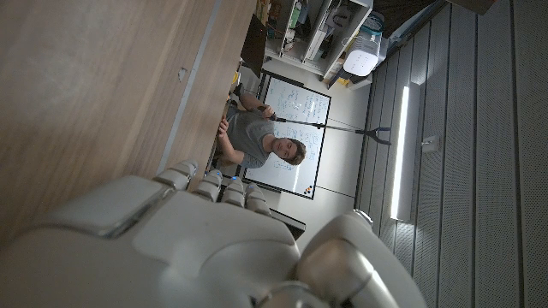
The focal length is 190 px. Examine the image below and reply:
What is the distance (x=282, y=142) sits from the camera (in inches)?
59.40

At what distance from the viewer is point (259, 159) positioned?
1.615 metres
